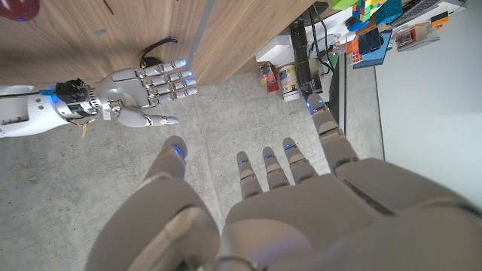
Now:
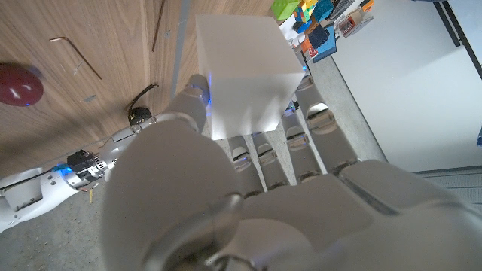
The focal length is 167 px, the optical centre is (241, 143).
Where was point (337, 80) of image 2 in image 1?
[370, 95]
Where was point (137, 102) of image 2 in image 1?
[152, 52]
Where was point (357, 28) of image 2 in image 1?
[416, 45]
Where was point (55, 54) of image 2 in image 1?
out of view
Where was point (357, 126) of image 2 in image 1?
[372, 150]
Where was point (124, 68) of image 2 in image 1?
[141, 9]
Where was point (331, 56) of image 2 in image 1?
[375, 67]
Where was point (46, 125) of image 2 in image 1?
[48, 45]
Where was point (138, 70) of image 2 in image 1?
[158, 17]
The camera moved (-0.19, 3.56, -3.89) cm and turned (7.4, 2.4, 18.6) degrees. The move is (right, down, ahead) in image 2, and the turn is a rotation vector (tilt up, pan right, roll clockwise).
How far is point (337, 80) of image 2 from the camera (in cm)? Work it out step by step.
In image 1: (370, 95)
Lens distortion: small, but non-square pixels can throw off triangulation
Depth ≈ 199.2 cm
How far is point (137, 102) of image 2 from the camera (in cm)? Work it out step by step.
In image 1: (152, 52)
Lens distortion: small, but non-square pixels can throw off triangulation
Depth ≈ 51.3 cm
